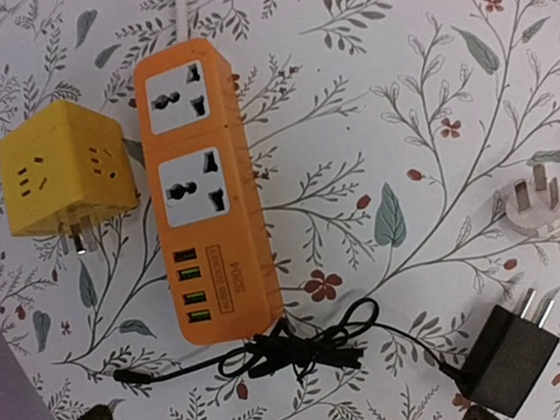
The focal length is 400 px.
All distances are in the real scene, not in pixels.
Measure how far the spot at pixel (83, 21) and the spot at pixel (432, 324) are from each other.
I'd say 31.0cm.

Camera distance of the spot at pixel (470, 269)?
The camera is 19.4cm from the spot at pixel (470, 269).

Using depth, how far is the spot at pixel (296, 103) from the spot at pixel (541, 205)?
Approximately 14.3cm.

